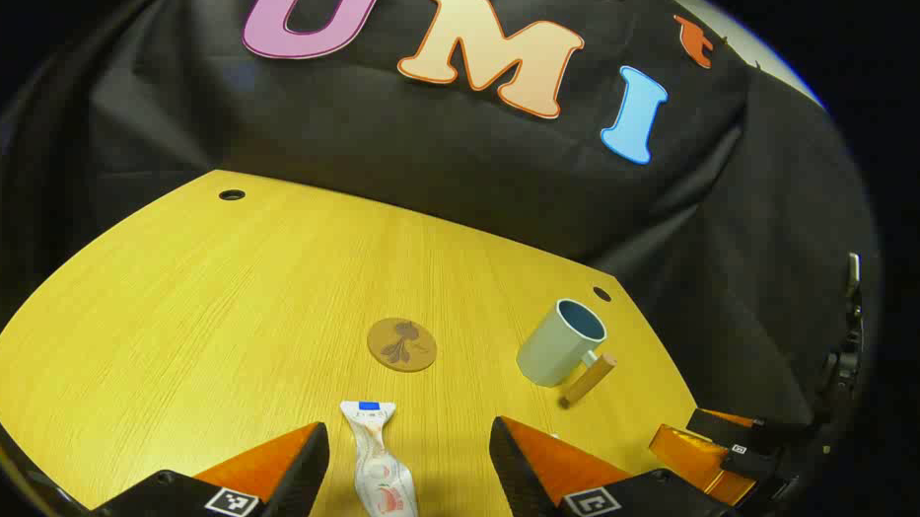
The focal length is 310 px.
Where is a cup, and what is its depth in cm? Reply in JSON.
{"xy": [572, 332], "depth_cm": 29.1}
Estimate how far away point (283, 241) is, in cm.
43.9
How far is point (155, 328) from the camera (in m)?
0.25
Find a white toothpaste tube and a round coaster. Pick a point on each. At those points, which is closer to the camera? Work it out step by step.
White toothpaste tube: at (384, 478), depth: about 19.8 cm
Round coaster: at (400, 344), depth: about 33.9 cm
Comparison: 19.8 < 33.9
Closer: white toothpaste tube
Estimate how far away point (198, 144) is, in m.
0.52
